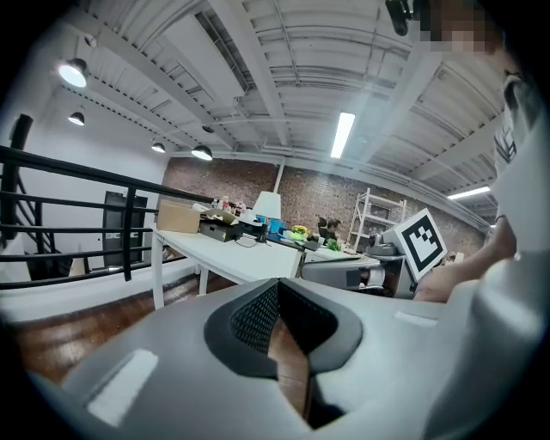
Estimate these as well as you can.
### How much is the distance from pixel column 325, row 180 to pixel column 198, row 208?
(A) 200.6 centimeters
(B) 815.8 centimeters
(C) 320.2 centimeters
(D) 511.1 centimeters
(C) 320.2 centimeters

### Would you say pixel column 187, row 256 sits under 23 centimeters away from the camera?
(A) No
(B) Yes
(A) No

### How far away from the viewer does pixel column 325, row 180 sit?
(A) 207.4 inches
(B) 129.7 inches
(B) 129.7 inches

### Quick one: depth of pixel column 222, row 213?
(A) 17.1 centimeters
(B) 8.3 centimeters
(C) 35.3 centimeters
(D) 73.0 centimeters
(D) 73.0 centimeters

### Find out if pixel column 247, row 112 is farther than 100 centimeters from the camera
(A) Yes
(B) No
(A) Yes

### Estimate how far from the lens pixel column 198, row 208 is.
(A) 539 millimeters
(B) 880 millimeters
(B) 880 millimeters

